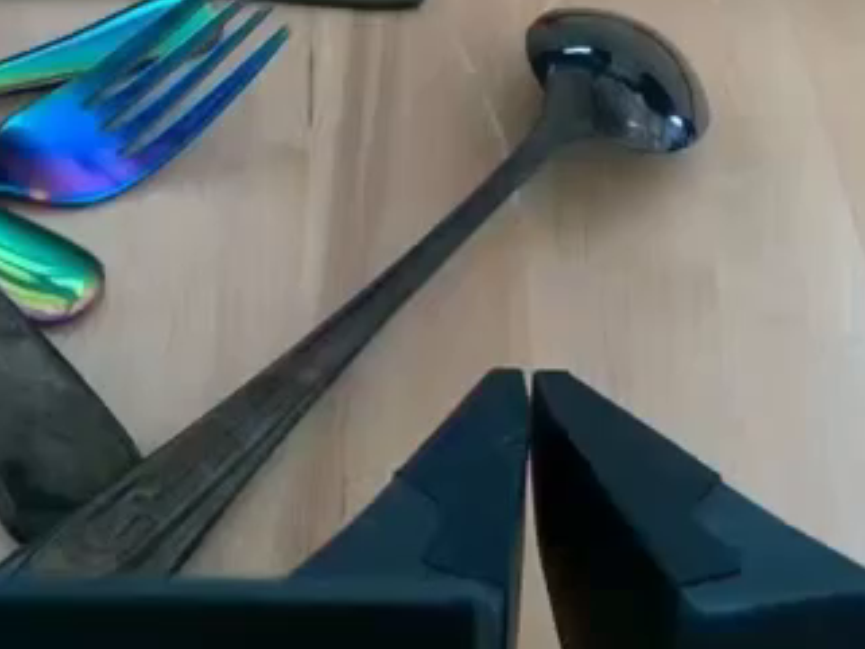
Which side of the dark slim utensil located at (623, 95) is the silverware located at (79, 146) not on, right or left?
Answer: Right.
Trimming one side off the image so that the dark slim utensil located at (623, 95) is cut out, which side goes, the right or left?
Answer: Right.
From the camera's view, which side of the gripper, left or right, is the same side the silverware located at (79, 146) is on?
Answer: Left.
